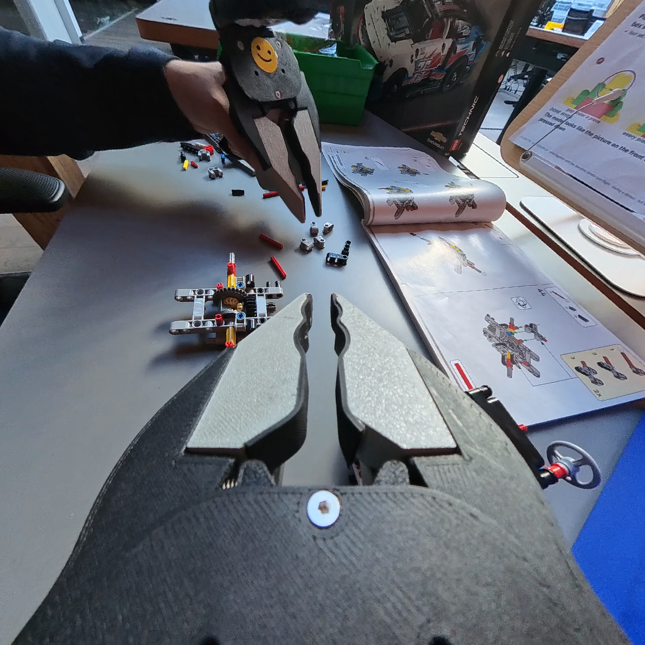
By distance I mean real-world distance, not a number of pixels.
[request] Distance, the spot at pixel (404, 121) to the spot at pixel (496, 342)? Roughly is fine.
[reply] ~0.56 m
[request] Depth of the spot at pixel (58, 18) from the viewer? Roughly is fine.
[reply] It's 3.12 m away.
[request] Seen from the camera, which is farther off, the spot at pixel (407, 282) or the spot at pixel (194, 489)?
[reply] The spot at pixel (407, 282) lies farther out.
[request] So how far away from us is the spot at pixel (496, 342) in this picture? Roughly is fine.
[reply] Close to 0.24 m.
